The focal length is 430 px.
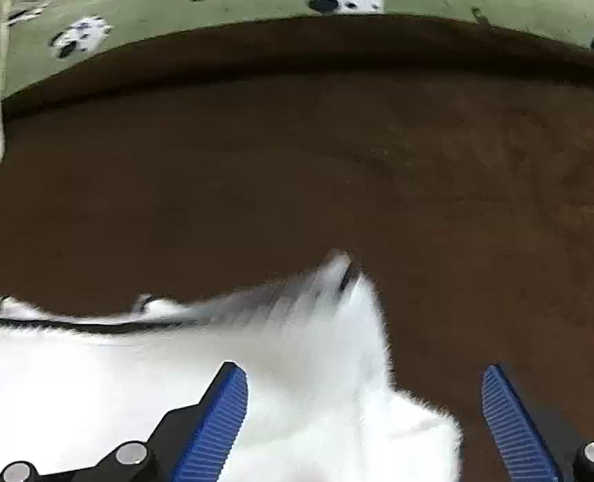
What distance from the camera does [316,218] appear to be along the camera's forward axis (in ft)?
1.175

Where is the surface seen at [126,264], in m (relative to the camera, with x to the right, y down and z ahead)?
(-0.149, 0.019, 0.350)

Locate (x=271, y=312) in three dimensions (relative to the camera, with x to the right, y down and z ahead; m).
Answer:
(-0.017, 0.045, 0.270)

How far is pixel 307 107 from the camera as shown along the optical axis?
0.480m

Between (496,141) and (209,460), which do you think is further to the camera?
(496,141)

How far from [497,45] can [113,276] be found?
0.508m

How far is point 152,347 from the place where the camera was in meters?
0.275

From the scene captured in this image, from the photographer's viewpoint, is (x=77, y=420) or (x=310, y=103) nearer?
(x=77, y=420)

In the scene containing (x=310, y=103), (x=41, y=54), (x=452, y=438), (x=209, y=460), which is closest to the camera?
(x=209, y=460)

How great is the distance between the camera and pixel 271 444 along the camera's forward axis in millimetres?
216

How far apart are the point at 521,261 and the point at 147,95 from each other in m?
0.524

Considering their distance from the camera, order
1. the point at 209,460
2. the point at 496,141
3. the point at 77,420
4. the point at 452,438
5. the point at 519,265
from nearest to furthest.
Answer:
the point at 209,460 → the point at 452,438 → the point at 77,420 → the point at 519,265 → the point at 496,141

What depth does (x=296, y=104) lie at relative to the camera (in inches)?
19.27

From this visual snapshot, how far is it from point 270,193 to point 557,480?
0.348 meters

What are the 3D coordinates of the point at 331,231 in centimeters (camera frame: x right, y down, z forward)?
(2.8, -0.8, 34.6)

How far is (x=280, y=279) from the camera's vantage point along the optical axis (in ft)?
1.047

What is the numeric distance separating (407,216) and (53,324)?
0.305 m

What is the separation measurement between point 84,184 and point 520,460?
482mm

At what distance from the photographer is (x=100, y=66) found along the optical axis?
0.538m

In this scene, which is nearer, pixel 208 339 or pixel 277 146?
pixel 208 339

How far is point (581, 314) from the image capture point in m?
0.259

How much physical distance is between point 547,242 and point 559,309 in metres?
0.068

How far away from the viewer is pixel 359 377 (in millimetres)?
226
